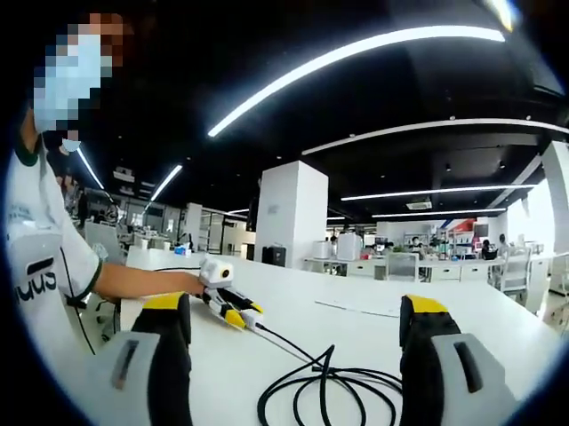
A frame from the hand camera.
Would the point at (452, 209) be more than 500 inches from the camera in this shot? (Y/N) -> N.
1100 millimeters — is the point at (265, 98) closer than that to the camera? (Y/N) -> N.
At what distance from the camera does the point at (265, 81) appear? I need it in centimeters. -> 193 centimeters or so.
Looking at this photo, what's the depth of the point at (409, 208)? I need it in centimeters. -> That's 516 centimeters.
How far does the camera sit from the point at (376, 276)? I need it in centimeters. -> I'd say 235 centimeters.
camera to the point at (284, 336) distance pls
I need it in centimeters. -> Somewhere near 33 centimeters.
